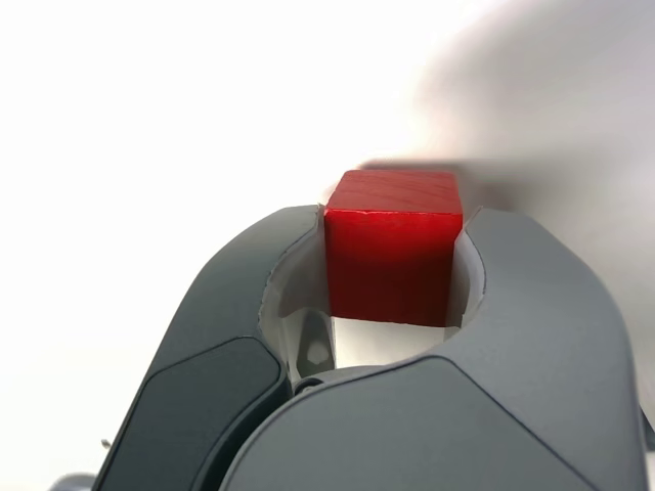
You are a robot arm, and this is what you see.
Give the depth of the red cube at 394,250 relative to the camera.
4.6 inches.
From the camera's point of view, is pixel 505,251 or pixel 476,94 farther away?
Pixel 476,94.
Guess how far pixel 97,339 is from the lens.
9.9 inches.
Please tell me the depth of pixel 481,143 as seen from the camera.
6.2 inches.
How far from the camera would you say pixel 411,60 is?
5.8 inches.
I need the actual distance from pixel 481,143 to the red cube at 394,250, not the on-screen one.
2.8 inches.
